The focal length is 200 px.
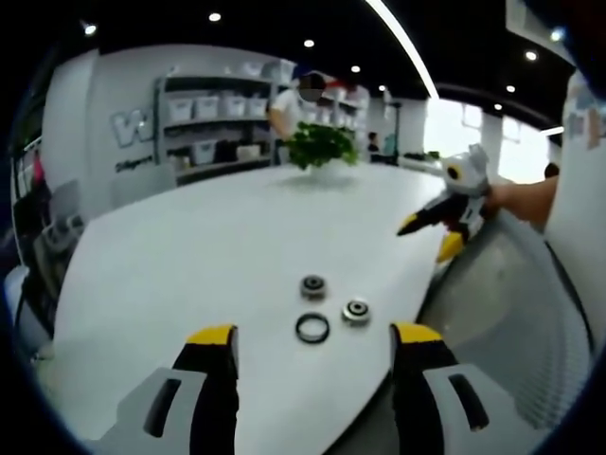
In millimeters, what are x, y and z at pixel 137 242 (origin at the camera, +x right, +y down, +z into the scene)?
(-496, 26, 422)

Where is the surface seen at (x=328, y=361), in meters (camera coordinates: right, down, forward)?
(0.022, 0.154, 0.205)

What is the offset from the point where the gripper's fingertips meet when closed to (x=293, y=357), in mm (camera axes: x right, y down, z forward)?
(-24, 92, 94)

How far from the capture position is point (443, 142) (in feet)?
11.945

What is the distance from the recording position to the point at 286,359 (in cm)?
20.6

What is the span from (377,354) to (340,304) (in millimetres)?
100

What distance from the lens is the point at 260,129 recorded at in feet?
8.696

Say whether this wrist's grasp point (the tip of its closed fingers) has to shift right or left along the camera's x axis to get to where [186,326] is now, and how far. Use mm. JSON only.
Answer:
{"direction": "left", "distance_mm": 183}

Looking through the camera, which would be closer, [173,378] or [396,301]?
[173,378]

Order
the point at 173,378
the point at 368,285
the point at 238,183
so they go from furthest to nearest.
the point at 238,183
the point at 368,285
the point at 173,378

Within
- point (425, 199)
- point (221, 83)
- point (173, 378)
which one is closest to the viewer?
point (173, 378)

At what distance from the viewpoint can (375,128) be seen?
4.307 metres

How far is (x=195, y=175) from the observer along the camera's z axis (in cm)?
218.8

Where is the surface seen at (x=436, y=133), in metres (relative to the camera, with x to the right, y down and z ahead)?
(3.019, -2.374, 3.665)

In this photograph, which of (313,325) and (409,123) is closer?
(313,325)

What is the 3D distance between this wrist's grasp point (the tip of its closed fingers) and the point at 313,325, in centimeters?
15.5

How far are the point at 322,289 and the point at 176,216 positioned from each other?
57.3cm

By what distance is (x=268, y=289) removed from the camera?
0.317 metres

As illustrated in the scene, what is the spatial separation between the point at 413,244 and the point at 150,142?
2.733 metres

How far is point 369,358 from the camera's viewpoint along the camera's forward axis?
0.675 ft

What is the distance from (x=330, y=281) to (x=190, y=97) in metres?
2.696

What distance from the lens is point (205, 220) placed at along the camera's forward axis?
55.6 centimetres

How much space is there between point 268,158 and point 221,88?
121.5cm

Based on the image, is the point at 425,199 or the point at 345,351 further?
the point at 425,199

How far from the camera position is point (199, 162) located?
2002 millimetres

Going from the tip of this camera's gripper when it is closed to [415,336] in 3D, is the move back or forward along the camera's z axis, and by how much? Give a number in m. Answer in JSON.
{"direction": "back", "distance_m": 0.029}

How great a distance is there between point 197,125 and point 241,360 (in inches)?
96.66
